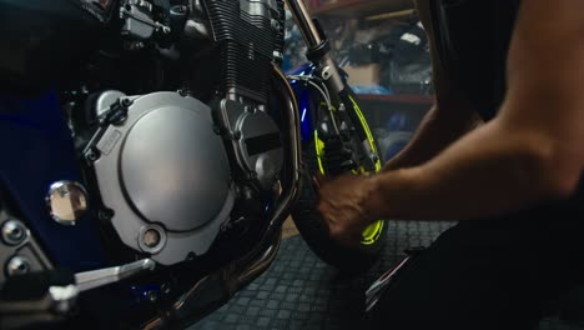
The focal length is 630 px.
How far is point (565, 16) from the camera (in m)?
0.821
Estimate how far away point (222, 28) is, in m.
1.249
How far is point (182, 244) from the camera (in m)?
1.187
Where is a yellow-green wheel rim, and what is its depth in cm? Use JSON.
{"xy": [320, 153], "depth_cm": 157.0}
